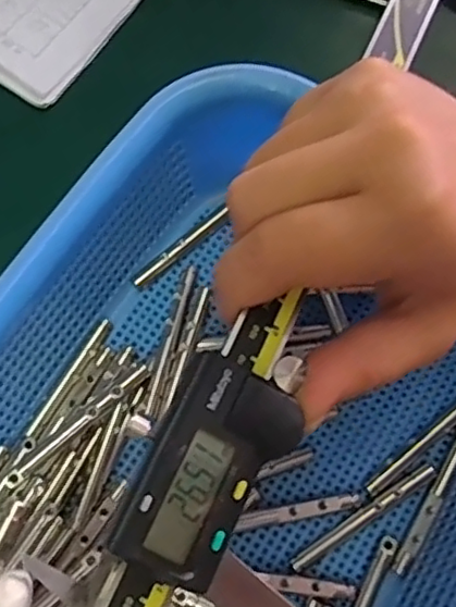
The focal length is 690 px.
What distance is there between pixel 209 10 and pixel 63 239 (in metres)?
0.216

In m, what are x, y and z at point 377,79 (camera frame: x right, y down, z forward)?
(0.042, -0.063, 0.198)

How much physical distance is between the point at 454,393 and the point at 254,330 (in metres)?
0.149

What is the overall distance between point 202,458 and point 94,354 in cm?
13.5

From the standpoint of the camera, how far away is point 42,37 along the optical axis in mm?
356

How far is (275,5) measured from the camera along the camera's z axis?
0.394 metres

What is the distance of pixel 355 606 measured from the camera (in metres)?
0.281

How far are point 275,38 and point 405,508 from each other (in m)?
0.273

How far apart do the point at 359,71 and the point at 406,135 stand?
0.108 feet

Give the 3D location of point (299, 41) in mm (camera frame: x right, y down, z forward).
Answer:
(41, -152, 405)

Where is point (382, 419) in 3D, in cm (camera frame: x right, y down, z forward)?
(6.9, 5.2, 31.1)

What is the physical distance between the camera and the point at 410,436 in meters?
0.309

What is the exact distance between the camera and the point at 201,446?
0.184m

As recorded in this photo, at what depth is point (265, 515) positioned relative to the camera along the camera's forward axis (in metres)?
0.288

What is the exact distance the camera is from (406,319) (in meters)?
0.206

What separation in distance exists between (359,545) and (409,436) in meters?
0.052

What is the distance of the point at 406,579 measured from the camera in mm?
287

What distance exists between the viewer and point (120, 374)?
30.2cm
